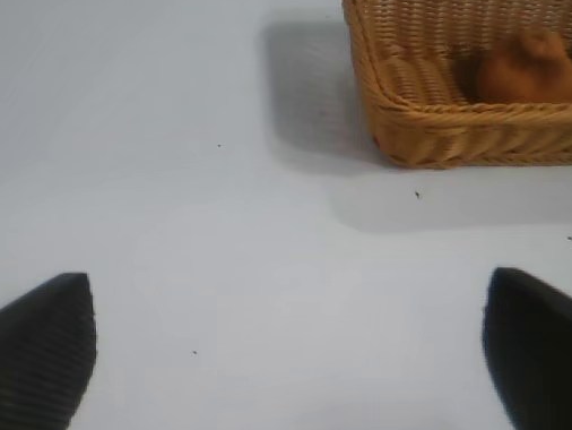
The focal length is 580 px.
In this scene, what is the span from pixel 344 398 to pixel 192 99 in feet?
0.947

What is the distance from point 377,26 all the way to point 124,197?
27.4 cm

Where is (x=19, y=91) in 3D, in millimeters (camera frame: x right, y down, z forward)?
(-232, -108, 512)

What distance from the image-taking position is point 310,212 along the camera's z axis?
44.9cm

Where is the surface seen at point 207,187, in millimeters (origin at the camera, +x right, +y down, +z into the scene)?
(-61, -22, 458)

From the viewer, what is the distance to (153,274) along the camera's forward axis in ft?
1.349

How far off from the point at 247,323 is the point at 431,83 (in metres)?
0.285

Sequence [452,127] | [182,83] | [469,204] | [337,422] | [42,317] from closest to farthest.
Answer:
[42,317] → [337,422] → [452,127] → [469,204] → [182,83]

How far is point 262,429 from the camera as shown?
35.4 cm

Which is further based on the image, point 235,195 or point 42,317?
point 235,195

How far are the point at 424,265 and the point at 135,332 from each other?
20.7 centimetres

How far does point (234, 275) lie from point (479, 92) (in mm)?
269

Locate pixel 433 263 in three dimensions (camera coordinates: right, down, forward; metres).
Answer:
(0.108, 0.035, 0.428)

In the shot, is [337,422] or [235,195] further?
[235,195]

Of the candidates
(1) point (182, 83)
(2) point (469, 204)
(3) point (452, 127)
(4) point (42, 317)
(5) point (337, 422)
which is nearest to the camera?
(4) point (42, 317)

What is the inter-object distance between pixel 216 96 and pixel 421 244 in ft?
0.735

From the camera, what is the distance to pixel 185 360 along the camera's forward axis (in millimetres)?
376

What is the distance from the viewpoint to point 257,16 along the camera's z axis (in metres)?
0.597

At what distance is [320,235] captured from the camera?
17.21 inches

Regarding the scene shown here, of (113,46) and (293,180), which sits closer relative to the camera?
(293,180)

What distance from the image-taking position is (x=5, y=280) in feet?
1.325

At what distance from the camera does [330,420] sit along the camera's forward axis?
35.9 centimetres

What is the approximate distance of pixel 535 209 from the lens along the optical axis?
46.2 centimetres
